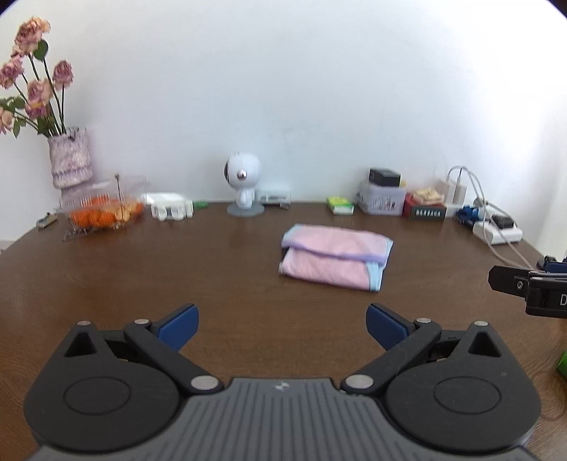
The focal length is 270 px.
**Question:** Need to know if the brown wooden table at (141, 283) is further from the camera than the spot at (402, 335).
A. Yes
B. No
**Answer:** A

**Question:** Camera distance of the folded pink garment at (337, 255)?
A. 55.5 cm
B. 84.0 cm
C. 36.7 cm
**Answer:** C

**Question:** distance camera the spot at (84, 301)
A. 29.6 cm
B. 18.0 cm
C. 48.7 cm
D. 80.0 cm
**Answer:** A

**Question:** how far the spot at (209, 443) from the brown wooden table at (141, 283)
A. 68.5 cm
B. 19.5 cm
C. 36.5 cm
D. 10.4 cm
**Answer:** C

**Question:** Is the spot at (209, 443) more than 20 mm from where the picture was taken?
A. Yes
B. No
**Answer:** A

